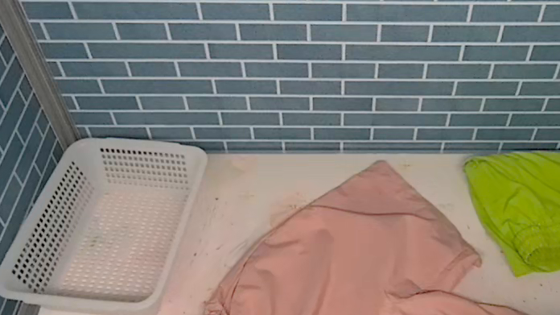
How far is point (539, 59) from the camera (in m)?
1.113
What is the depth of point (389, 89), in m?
1.159
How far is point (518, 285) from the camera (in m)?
1.047
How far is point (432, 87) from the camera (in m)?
1.156
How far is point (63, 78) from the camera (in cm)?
114.2
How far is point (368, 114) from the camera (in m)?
1.212
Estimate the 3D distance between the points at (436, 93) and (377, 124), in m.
0.140
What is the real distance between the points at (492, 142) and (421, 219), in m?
0.296
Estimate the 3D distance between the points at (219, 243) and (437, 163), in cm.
48.2
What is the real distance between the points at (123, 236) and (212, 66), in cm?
36.4
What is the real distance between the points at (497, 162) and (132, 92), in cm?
73.4
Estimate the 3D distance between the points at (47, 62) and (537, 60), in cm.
92.0
